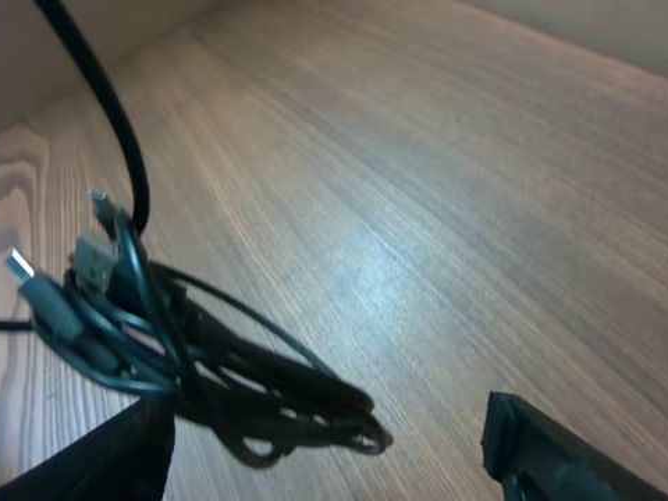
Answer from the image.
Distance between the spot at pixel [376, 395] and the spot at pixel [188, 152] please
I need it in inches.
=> 15.0
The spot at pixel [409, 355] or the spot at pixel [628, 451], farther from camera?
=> spot at pixel [409, 355]
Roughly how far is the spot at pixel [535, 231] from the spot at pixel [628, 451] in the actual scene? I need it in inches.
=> 6.1
